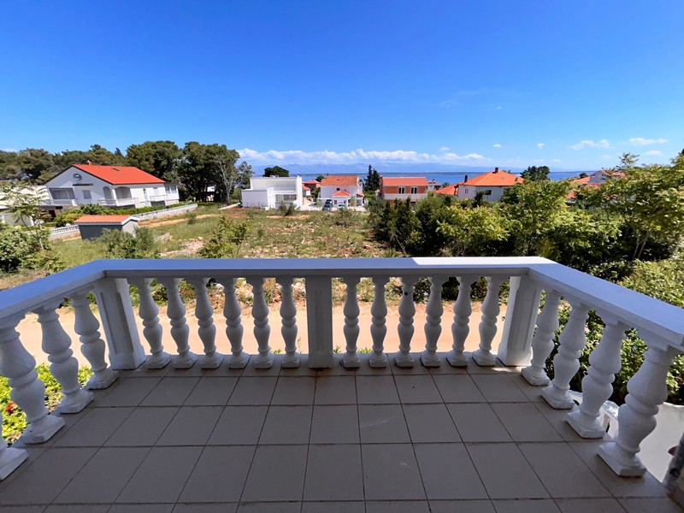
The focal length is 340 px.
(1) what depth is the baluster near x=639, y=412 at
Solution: Close to 141cm.
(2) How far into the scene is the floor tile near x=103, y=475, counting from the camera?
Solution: I'd say 145cm.
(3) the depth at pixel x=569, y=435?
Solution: That's 151cm.
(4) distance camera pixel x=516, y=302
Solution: Depth: 167cm.
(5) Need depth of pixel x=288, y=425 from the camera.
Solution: Maybe 154cm.
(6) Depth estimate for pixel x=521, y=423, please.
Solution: It's about 154cm away.
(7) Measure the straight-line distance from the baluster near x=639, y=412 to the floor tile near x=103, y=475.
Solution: Approximately 225cm.
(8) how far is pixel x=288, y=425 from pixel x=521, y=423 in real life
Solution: Just about 105cm.
